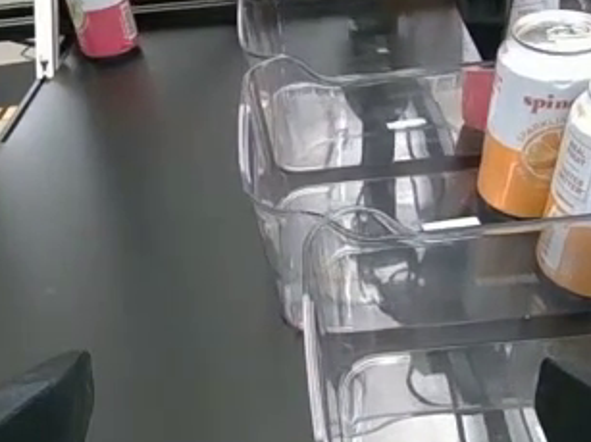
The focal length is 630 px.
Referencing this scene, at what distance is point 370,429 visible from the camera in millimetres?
324

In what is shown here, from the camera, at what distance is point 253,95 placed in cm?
40.9

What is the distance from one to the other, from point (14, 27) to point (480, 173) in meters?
0.624

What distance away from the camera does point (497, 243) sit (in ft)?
1.120

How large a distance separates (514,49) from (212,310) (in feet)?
0.795

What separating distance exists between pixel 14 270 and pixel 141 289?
106 millimetres

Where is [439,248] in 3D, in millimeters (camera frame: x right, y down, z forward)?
(77, 15, 341)

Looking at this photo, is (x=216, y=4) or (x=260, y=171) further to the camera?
(x=216, y=4)

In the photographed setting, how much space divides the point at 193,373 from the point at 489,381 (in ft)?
0.550

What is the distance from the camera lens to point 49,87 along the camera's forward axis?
26.56 inches

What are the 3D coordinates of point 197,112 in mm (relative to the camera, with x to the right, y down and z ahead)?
(-95, -104, 605)

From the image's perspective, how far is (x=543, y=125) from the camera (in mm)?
382

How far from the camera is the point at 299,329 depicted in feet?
1.257

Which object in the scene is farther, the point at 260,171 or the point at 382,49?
the point at 382,49

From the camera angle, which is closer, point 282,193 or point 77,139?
point 282,193

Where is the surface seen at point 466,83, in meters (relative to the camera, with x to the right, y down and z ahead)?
(0.124, -0.099, 0.472)

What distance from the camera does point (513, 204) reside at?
42.5cm

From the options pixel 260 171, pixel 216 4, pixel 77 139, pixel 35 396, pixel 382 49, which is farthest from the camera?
pixel 216 4

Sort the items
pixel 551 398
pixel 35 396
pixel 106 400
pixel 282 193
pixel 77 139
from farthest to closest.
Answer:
pixel 77 139 > pixel 282 193 > pixel 106 400 > pixel 551 398 > pixel 35 396

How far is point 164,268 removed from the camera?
438mm

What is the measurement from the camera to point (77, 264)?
44.7 cm

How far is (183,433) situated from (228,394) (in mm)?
34

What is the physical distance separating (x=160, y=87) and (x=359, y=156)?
0.249 m
